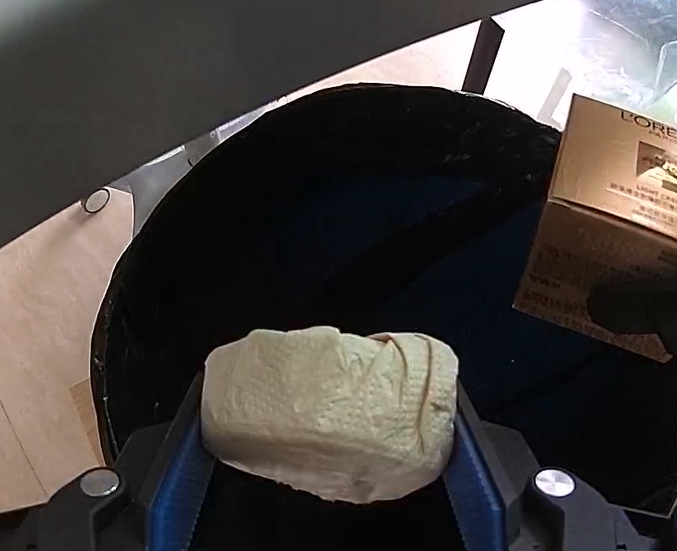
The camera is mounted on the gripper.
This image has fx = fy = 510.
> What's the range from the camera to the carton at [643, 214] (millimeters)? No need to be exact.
Approx. 97 mm.
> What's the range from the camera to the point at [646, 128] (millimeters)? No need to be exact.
Approx. 108 mm.
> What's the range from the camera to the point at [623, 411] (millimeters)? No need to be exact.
Approx. 179 mm.
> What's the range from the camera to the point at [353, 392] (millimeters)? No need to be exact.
Approx. 89 mm.
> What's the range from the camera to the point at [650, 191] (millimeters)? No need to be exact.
Approx. 99 mm.
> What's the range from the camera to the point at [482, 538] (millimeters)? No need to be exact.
Approx. 72 mm.
